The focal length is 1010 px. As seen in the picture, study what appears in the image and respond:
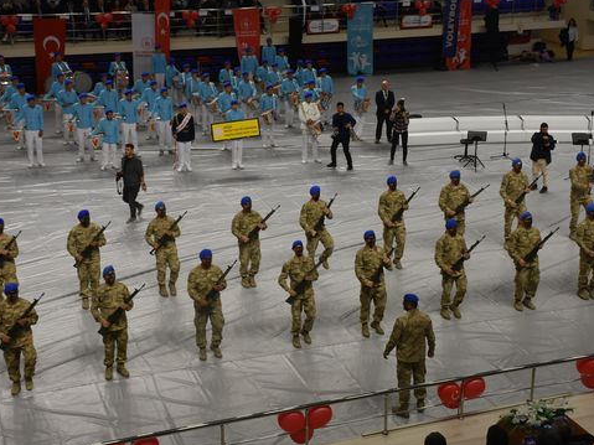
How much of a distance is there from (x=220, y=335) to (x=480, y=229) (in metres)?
7.32

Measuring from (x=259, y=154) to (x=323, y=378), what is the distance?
1213cm

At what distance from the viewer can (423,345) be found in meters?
13.4

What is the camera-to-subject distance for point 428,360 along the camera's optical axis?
15.2 m

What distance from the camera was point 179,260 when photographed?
17818mm

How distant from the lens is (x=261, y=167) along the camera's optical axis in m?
24.7

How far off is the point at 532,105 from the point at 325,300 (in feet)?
54.1

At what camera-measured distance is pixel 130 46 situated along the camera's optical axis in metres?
33.0

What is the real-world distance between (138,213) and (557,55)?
23.8m

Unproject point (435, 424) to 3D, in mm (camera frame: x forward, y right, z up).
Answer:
(12604, 1734, -2524)

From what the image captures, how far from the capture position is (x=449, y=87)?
112 ft

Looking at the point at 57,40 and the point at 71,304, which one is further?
the point at 57,40

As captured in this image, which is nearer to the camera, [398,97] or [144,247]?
[144,247]

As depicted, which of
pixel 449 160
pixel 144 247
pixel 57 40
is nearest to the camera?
pixel 144 247

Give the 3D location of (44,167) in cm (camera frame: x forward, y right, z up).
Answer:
(2469, -613, 132)

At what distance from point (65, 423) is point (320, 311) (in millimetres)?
4943

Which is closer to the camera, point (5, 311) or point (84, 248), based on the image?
point (5, 311)

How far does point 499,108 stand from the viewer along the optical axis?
31.1 m

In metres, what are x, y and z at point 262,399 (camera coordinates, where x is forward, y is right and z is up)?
(14.03, -0.48, -2.46)

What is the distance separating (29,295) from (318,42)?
65.7ft

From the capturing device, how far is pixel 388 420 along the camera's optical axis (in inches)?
533

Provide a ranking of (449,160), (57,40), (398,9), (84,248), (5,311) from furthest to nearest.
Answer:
1. (398,9)
2. (57,40)
3. (449,160)
4. (84,248)
5. (5,311)

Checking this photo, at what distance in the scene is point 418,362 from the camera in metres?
13.5
